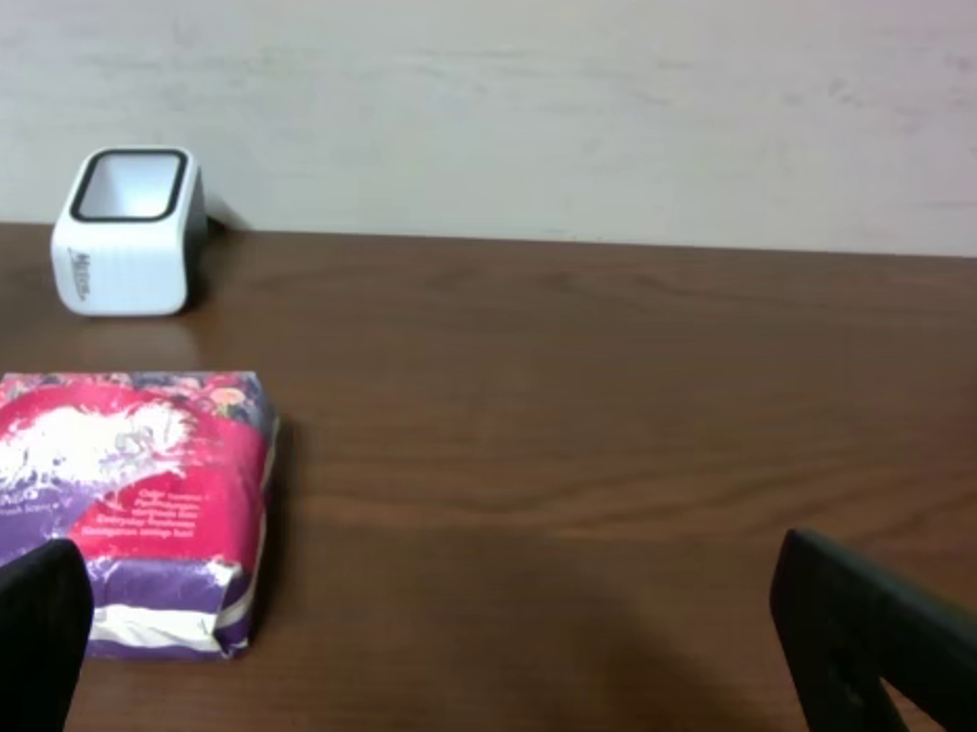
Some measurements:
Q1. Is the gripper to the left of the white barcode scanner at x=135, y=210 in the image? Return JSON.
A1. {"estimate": false}

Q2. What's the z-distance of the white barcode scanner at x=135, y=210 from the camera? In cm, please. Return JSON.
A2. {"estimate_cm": 47.1}

